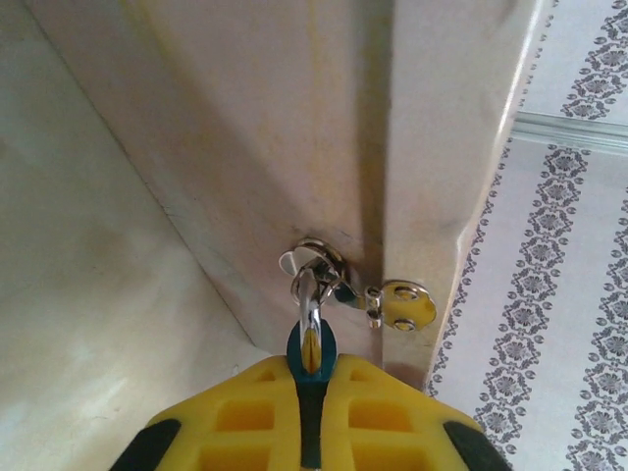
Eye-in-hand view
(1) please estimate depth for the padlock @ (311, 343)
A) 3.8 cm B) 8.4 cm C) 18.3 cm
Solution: B
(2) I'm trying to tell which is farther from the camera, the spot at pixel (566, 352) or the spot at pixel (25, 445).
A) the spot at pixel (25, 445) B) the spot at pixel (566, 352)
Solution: B
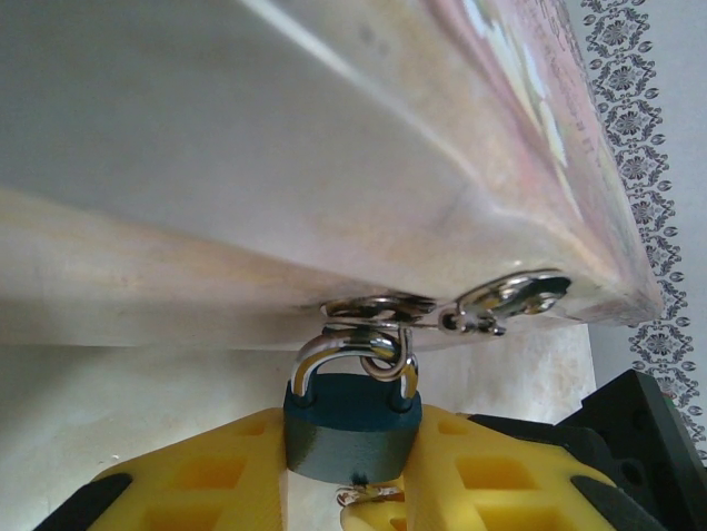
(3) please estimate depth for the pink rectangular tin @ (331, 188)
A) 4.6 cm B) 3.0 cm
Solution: A
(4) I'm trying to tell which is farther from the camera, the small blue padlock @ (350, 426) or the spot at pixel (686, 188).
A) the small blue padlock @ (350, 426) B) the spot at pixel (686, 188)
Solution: B
